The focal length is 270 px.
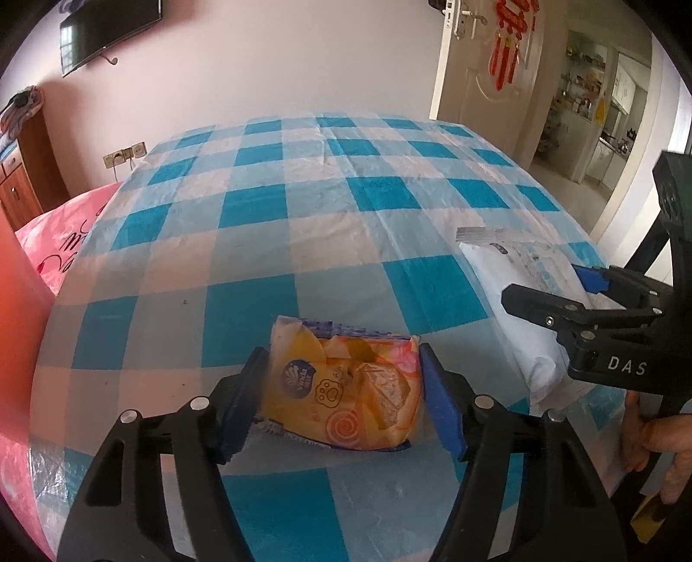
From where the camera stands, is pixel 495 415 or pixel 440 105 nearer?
pixel 495 415

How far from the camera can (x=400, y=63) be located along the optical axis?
1024mm

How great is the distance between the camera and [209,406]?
0.232 ft

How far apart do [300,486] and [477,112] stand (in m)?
1.430

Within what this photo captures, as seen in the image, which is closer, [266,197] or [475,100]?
[266,197]

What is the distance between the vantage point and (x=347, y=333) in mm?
119

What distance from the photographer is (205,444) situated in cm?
5.7

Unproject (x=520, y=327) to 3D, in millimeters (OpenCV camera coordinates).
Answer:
(107, 27, 131)

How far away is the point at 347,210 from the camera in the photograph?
0.210m

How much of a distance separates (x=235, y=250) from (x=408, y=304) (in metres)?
0.121

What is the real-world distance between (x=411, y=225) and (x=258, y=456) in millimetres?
187

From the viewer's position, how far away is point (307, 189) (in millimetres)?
227

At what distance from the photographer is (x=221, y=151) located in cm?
28.8

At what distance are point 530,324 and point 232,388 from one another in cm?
15.7

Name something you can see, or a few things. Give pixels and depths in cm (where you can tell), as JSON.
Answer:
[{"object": "yellow tissue packet", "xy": [346, 385], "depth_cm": 10.3}, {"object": "door", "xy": [480, 56]}, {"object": "checked tablecloth", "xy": [303, 216], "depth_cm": 20.1}]

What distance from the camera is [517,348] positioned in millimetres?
130

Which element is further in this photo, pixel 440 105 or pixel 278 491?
pixel 440 105

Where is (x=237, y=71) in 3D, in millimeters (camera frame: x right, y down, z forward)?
(-522, -1051, 936)
